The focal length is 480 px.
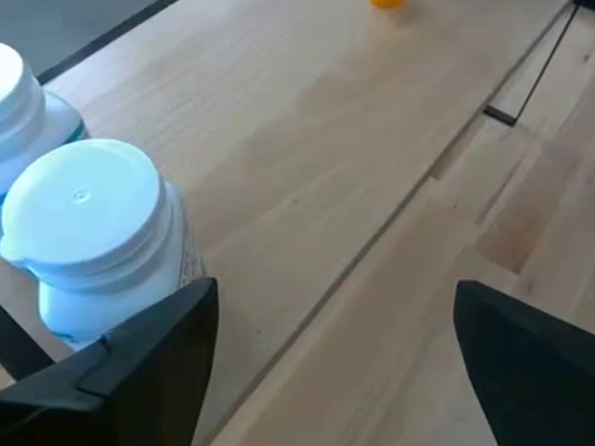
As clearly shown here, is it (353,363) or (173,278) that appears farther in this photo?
(353,363)

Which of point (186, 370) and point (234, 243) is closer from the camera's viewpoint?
point (186, 370)

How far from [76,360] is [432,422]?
11.33 inches

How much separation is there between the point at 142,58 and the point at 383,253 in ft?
0.72

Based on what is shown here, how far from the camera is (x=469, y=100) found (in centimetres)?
25.8

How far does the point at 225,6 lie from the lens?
307mm

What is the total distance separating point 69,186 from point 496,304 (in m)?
0.10

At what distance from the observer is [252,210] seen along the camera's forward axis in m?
0.22

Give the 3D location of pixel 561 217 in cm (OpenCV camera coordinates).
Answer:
(21.8, -0.4, 39.3)

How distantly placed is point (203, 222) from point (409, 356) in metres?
0.19

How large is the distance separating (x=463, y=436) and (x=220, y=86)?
0.26m

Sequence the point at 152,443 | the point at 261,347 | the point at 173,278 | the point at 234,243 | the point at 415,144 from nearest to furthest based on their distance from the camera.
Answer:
1. the point at 152,443
2. the point at 173,278
3. the point at 261,347
4. the point at 234,243
5. the point at 415,144

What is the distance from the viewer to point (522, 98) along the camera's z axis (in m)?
0.47

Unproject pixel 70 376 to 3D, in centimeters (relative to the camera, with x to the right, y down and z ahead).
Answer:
(-2.9, 2.0, 6.3)

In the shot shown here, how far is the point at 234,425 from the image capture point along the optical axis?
308mm

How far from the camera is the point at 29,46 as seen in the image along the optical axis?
6.086 ft

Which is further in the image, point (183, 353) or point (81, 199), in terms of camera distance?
point (81, 199)

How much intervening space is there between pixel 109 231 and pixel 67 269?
0.040 feet

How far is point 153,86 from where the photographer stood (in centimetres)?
26.6

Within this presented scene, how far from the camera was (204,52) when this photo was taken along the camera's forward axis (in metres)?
0.28

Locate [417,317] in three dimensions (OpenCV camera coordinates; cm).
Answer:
(8.6, 6.8, 34.7)

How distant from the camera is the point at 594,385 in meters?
0.06

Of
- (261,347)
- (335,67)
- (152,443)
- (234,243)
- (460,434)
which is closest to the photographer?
(152,443)
